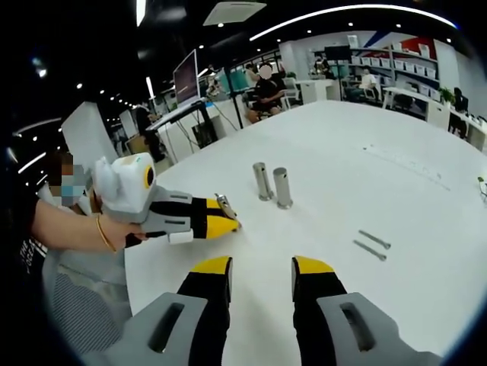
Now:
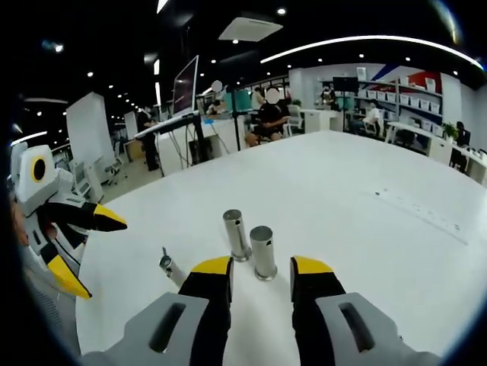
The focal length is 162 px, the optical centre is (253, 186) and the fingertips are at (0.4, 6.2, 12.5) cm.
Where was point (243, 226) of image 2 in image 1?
[266, 172]
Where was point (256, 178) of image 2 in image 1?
[266, 147]
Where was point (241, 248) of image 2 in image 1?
[266, 191]
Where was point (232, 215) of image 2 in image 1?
[258, 165]
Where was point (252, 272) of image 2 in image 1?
[275, 206]
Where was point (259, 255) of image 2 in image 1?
[279, 188]
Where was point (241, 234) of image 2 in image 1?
[266, 179]
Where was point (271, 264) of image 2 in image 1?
[288, 195]
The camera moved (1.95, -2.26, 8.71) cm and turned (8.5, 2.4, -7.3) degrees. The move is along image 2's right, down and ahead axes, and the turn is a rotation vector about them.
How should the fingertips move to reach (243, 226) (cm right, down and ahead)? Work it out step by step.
In image 1: (266, 172)
Lens distortion: small
Corrected for the turn = (266, 172) rotated by (-8.5, -2.4, 7.3) degrees = (259, 197)
Parallax in y = 197 - 226 = -29 px
Pixels from centre = 197 - 186 = 11 px
Depth = (focal length · move down - pixels from centre · move ahead) / parallax = (162 · (-2.26) - 11 · 8.71) / (-29) = (-366.12 - 95.81) / (-29) = -461.93 / (-29) = 15.9 cm
Right of the camera = (x - centre x) · depth / focal length = (243 - 253) · 15.9 / 162 = -1.0 cm
Down from the camera = (y - centre y) · depth / focal length = (226 - 186) · 15.9 / 162 = 3.9 cm
Offset = (right, down, depth) - fingertips = (-1.0, 3.9, 15.9) - (0.4, 6.2, 12.5) = (-1.4, -2.3, 3.4) cm
Between the fingers? no
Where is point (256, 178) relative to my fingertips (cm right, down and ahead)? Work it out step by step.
In image 1: (266, 147)
Lens distortion: small
Corrected for the turn = (266, 147) rotated by (-8.5, -2.4, 7.3) degrees = (262, 173)
Parallax in x = 262 - 256 = 6 px, too small to triangulate
Estimated depth ≈ 37.3 cm
Right of the camera = (x - centre x) · depth / focal length = (256 - 253) · 37.3 / 162 = 0.7 cm
Down from the camera = (y - centre y) · depth / focal length = (178 - 186) · 37.3 / 162 = -1.8 cm
Offset = (right, down, depth) - fingertips = (0.7, -1.8, 37.3) - (0.4, 6.2, 12.5) = (0.3, -8.0, 24.8) cm
Between the fingers? no
